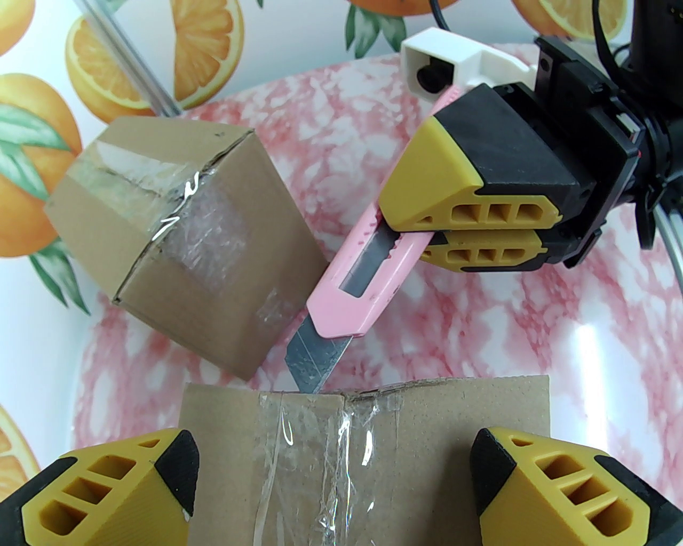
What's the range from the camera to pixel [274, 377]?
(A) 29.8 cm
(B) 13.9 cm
(A)
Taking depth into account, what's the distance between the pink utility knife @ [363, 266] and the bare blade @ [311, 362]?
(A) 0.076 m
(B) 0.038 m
(B)
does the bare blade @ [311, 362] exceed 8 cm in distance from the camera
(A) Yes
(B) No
(A)
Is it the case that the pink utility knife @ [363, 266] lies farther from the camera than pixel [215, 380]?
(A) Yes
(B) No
(B)
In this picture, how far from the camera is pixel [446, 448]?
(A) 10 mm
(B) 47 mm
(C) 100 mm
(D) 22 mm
(C)
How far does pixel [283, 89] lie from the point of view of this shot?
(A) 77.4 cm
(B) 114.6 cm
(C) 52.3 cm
(C)
